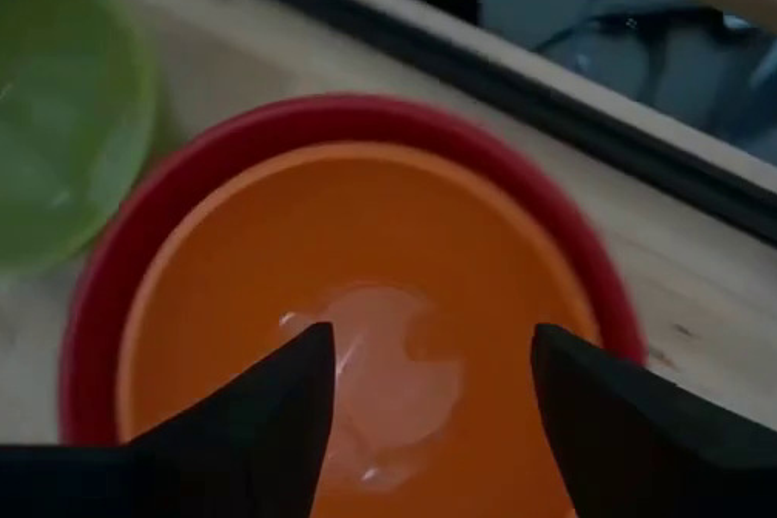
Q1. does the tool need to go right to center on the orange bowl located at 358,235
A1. no

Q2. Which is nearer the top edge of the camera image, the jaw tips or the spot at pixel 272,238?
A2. the spot at pixel 272,238

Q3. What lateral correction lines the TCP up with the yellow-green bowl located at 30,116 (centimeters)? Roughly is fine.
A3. left: 27 cm

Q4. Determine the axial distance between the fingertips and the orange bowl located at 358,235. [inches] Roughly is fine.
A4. about 6 in

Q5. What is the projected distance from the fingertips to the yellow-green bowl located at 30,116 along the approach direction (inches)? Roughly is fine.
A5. about 11 in

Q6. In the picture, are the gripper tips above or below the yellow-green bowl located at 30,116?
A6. below

